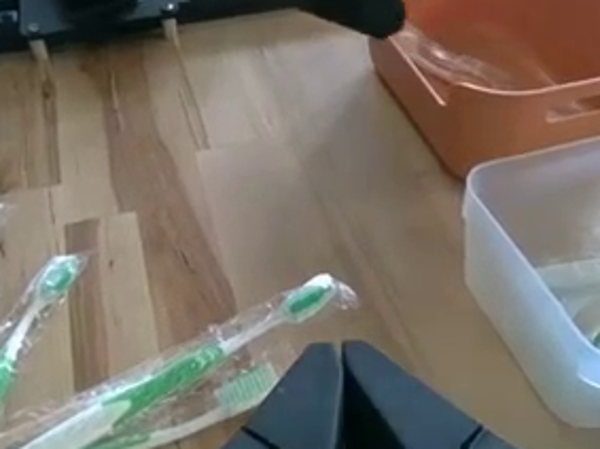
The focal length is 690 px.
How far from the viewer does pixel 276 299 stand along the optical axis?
1.198 feet

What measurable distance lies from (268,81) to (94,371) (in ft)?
0.88

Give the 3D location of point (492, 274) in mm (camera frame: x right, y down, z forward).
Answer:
(92, 24, 330)

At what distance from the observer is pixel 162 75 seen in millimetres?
523

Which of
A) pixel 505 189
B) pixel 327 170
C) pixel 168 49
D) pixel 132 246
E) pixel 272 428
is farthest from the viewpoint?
pixel 168 49

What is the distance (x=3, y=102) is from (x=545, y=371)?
0.41 meters

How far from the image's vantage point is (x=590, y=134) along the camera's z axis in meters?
0.40

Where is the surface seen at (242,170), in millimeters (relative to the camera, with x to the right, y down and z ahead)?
(-37, -35, 442)

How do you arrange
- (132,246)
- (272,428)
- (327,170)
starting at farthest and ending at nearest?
1. (327,170)
2. (132,246)
3. (272,428)

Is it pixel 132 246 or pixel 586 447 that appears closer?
pixel 586 447

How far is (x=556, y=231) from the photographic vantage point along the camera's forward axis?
0.37 metres

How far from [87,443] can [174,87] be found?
0.30 m

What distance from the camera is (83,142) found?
464mm

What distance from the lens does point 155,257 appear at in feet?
1.27

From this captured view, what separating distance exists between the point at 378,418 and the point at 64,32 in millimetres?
526

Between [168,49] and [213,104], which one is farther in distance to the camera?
[168,49]

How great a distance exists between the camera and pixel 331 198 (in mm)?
421

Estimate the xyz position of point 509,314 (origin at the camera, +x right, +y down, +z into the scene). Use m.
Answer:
(0.099, 0.043, 0.326)

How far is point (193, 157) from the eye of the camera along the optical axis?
0.45 meters

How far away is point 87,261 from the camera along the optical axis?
0.39 meters

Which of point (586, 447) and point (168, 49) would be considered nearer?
point (586, 447)

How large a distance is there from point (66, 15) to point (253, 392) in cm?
36.8

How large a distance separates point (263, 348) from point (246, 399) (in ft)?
0.11
